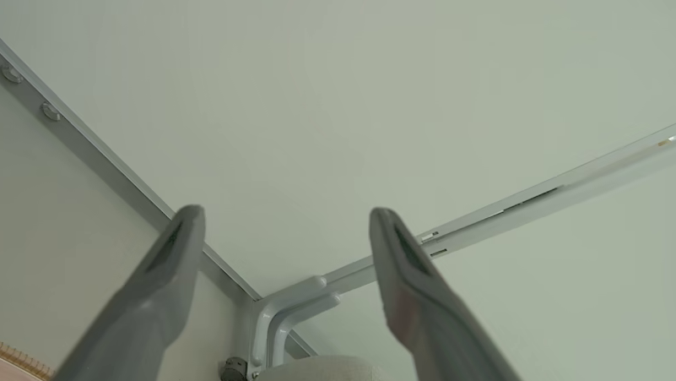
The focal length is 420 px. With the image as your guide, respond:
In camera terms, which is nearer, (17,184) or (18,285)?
(18,285)

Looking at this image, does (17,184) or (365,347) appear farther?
(365,347)

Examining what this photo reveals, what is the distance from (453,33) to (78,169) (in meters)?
0.644

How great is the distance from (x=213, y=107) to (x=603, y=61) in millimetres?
587

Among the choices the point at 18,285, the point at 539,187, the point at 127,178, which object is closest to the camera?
the point at 18,285

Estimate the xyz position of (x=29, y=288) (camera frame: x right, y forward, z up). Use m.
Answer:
(-0.413, 0.495, -0.132)

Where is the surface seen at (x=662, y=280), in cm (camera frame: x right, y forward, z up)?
(67.9, 95.3, -19.1)

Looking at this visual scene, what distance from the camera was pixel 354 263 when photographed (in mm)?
872

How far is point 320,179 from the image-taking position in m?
0.739

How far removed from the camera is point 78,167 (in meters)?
0.673

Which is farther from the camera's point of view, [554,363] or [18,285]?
[554,363]

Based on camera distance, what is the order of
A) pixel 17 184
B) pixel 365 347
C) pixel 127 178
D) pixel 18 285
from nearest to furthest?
pixel 18 285 → pixel 17 184 → pixel 127 178 → pixel 365 347

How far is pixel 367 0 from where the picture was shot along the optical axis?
57.5cm

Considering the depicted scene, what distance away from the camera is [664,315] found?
1023 millimetres

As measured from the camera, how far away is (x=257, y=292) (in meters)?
0.900

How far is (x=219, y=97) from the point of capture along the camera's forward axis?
62.9 cm

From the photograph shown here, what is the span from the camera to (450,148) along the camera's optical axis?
730mm

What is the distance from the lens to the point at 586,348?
1.081 m

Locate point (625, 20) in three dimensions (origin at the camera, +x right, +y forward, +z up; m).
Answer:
(0.399, 0.631, 0.237)

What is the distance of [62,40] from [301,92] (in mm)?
361

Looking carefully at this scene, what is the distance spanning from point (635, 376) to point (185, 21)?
136.7 cm

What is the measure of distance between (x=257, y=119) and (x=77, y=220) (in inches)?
13.37

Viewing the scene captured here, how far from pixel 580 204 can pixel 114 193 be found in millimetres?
863
